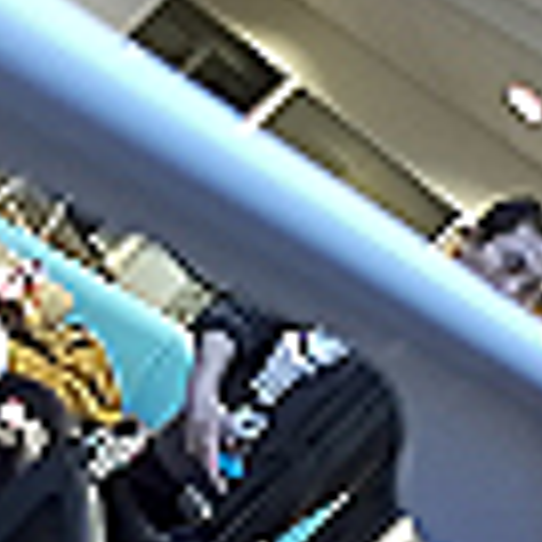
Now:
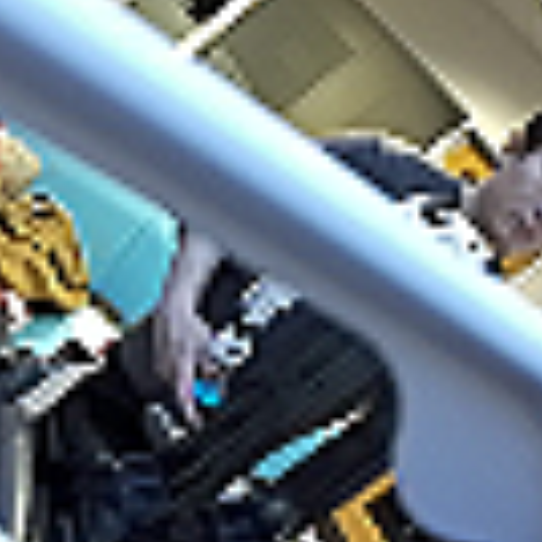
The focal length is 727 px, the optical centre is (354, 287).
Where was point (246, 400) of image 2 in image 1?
[266, 471]
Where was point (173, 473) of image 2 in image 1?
[211, 538]
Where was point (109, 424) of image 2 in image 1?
[152, 508]
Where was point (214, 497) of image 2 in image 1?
out of view
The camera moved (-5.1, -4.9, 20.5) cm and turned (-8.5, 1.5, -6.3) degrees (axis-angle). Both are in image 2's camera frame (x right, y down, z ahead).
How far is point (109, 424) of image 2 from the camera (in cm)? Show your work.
Match in image 1: (152, 508)
Lens distortion: small
Corrected for the turn = (152, 508) rotated by (8.5, -1.5, 6.3) degrees = (121, 372)
Shift in y = 372 - 424 = -52 px
Pixels from centre = 372 - 287 = 85 px
Depth = (focal length × move down - pixels from centre × move ahead) / shift = (727 × (-4.9) - 85 × 20.5) / (-52) = (-3562.3 - 1742.5) / (-52) = -5304.8 / (-52) = 102.0 cm
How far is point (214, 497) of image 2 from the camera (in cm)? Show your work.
Match in image 1: out of view, so can't triangulate
Estimated depth ≈ 95.4 cm
